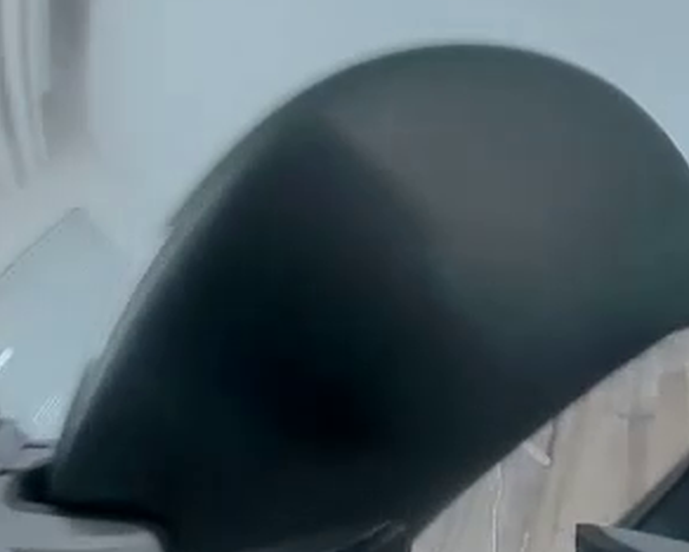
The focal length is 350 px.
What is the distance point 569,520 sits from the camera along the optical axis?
726mm

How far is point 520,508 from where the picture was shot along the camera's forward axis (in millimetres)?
913

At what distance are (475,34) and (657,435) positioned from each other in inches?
48.07

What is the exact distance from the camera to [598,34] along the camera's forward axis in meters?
0.64

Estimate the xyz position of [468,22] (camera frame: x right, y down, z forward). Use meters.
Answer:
(0.252, -0.657, 0.817)

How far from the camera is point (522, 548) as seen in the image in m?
0.79

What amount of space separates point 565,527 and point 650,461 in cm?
32.7

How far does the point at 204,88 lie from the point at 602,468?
6.671 feet

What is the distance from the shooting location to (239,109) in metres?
1.48

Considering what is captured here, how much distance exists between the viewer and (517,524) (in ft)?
2.86

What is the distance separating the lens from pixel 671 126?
61.3cm

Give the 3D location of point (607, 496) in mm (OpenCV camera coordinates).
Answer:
(688, 612, 675)

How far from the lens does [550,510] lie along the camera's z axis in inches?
31.69

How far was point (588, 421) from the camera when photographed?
3.051 feet

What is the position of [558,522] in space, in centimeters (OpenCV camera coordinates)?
(57.4, 72.5, 75.2)

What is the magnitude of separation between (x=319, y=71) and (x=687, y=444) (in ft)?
5.17
